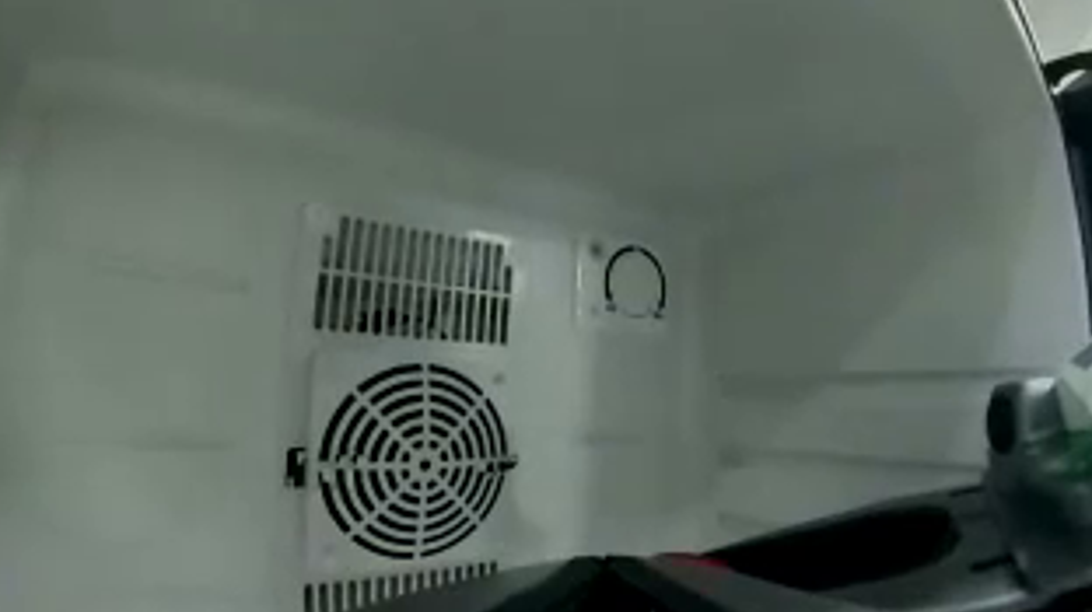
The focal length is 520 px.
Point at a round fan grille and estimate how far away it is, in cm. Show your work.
Location: (418, 459)
Edges: (325, 506), (498, 420)
Size in the image = sqrt((498 - 325)**2 + (506 - 420)**2) = 193 px
Physical size ~ 8.1 cm
Distance from the camera = focal length * physical size / size in the image = 520 * 8.1 / 193 = 21.8 cm
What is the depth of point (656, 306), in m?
0.308
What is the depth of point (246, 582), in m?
0.166
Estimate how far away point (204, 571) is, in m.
0.157
